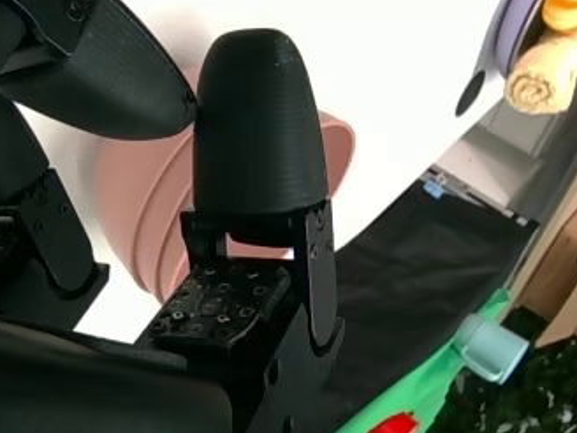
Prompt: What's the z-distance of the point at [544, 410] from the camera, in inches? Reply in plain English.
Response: The point at [544, 410] sits 129.7 in from the camera.

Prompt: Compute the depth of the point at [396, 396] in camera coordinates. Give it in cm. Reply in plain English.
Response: From the lens, the point at [396, 396] is about 94.2 cm away.

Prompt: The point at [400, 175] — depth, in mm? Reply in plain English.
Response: From the lens, the point at [400, 175] is about 752 mm away.

